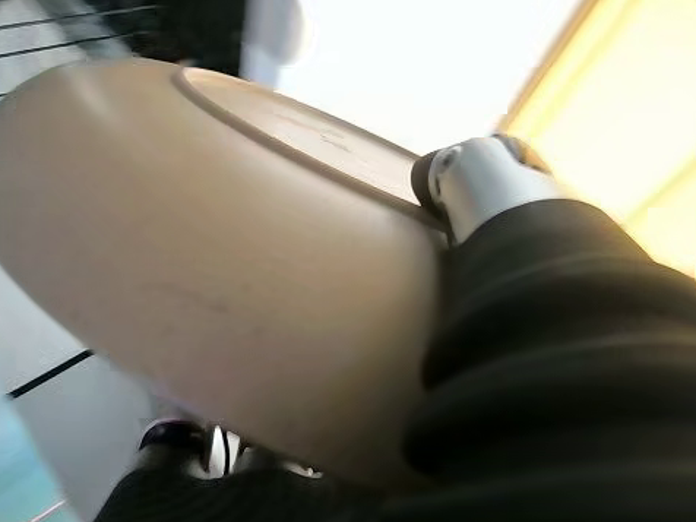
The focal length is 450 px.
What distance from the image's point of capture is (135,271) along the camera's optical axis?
0.074 meters

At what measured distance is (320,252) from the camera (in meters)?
0.078

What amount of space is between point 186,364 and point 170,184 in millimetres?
32

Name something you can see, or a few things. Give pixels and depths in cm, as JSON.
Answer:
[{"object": "cream plate", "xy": [205, 261], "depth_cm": 7.5}]

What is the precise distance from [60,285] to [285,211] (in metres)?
0.041

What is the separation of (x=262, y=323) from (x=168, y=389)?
19 mm

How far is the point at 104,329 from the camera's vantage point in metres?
0.074

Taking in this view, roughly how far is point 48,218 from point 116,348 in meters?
0.027

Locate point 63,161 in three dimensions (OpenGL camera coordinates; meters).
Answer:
(-0.053, 0.018, -0.079)

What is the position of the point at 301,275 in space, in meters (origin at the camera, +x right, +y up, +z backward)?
(-0.008, -0.002, -0.076)

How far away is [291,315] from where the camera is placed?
0.075m

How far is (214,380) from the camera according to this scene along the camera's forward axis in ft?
0.243

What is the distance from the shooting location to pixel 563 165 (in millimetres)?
794

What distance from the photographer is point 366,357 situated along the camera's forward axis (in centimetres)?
7.5

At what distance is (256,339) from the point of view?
74mm
